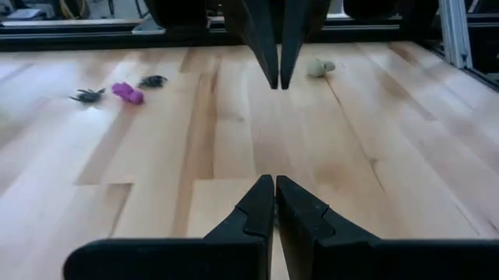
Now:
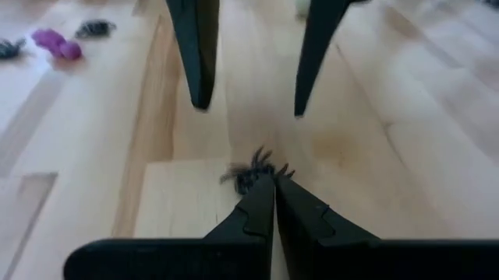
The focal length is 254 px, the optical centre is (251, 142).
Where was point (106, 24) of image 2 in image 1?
[161, 78]
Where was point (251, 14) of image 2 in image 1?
hidden
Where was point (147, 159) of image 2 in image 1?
[195, 177]
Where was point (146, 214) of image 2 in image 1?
[195, 213]
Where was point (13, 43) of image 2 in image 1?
[95, 91]
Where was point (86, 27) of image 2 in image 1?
[147, 80]
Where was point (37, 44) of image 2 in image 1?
[113, 92]
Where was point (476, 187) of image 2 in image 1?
[437, 208]
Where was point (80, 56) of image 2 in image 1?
[143, 101]
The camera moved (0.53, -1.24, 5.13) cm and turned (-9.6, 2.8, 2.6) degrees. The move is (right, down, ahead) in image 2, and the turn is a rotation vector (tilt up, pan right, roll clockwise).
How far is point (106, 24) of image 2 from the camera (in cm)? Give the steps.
In image 1: (161, 78)
Lens distortion: small
Corrected for the turn = (161, 78) rotated by (9.6, -2.8, -2.6) degrees = (137, 33)
Shift in x = 137 − 106 = 31 px
Pixels from centre = 137 − 251 = -114 px
Depth = (focal length × move right − pixels from centre × move ahead) ÷ shift = (254 × 0.53 − (-114) × 5.13) ÷ 31 = (134.62 − (-584.82)) ÷ 31 = 719.44 ÷ 31 = 23.2 cm
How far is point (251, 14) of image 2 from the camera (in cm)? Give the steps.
In image 1: hidden, so can't triangulate
Depth ≈ 24.5 cm
